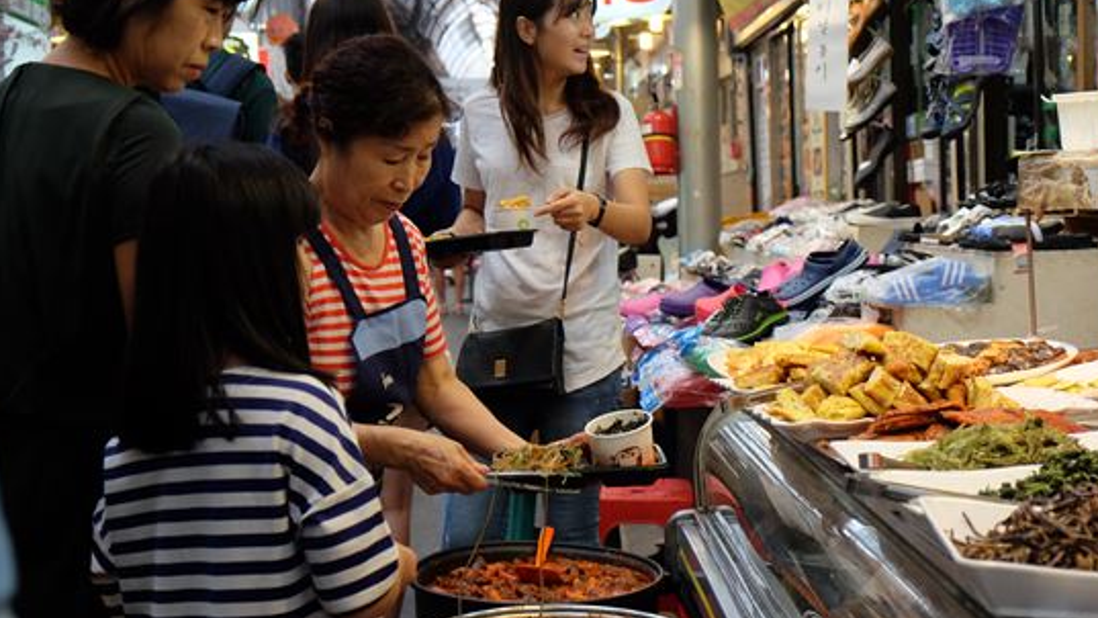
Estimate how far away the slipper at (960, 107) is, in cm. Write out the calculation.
Edge pixels: (965, 77), (956, 136)
Actual span across the view ~ 25.5 cm
Span in pixels = sqrt((965 - 956)**2 + (136 - 77)**2) = 60 px
Focal length ~ 1380 px
Depth = focal length * actual span / span in pixels = 1380 * 25.5 / 60 = 586.5 cm
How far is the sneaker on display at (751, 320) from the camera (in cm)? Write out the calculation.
Edge pixels: (710, 337), (769, 292)
Actual span across the view ~ 28.0 cm
Span in pixels = sqrt((769 - 710)**2 + (337 - 292)**2) = 74 px
Depth = focal length * actual span / span in pixels = 1380 * 28.0 / 74 = 522.2 cm
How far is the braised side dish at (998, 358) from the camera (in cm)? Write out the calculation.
Edge pixels: (955, 352), (1065, 349)
Actual span across the view ~ 27.5 cm
Span in pixels = sqrt((1065 - 955)**2 + (352 - 349)**2) = 110 px
Depth = focal length * actual span / span in pixels = 1380 * 27.5 / 110 = 345.0 cm
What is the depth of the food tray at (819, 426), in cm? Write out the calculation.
Edge pixels: (750, 411), (870, 425)
Actual span across the view ~ 23.8 cm
Span in pixels = sqrt((870 - 750)**2 + (425 - 411)**2) = 121 px
Depth = focal length * actual span / span in pixels = 1380 * 23.8 / 121 = 271.4 cm
